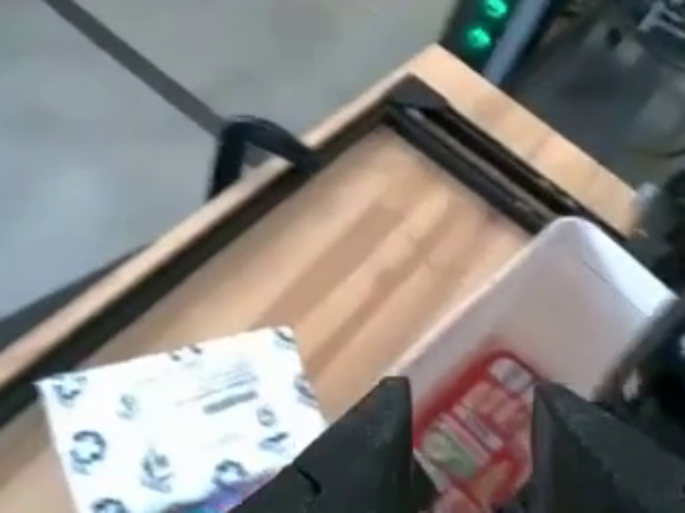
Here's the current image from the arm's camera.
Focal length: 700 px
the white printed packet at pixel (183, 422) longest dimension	0.17 m
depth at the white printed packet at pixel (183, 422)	0.48 m
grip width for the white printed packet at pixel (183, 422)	0.11 m
